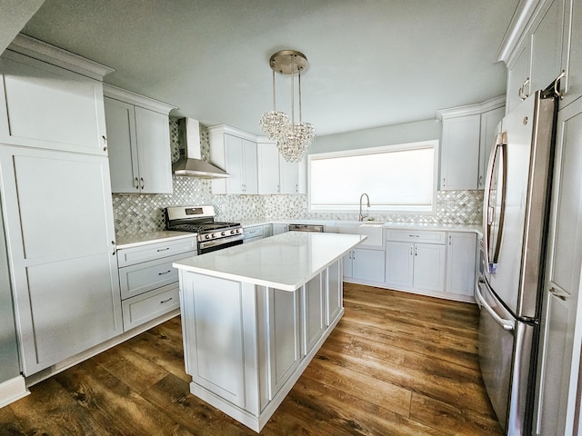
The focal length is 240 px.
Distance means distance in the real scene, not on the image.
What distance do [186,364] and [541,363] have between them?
1923mm

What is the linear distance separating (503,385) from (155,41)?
117 inches

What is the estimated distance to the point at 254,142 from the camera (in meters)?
4.22

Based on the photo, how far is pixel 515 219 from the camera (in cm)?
120

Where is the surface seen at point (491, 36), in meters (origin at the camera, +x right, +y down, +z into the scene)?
(1.37, -1.24, 1.62)

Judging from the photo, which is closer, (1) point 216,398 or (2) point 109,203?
(1) point 216,398

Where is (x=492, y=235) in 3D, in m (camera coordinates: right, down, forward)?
(1.24, 0.11, 1.46)

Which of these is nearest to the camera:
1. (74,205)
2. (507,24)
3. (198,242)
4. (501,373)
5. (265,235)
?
(501,373)

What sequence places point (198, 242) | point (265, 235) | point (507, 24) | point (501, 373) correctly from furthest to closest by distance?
point (265, 235), point (198, 242), point (507, 24), point (501, 373)

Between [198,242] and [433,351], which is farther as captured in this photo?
[198,242]

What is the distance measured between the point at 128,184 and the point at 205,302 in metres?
1.83

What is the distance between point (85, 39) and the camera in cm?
161

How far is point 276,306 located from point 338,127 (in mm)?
3132

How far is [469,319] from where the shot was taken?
2.49 meters

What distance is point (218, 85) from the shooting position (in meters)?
2.31

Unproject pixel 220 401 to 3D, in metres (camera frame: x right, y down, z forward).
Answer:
(-0.43, 1.12, 1.45)

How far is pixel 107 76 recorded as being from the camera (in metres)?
2.11

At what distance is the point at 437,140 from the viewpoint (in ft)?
10.9

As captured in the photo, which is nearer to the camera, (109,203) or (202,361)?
(202,361)

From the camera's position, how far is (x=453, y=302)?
292cm

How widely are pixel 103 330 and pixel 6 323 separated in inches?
23.3

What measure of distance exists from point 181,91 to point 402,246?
3.20 meters

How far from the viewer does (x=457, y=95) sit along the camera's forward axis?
2609mm
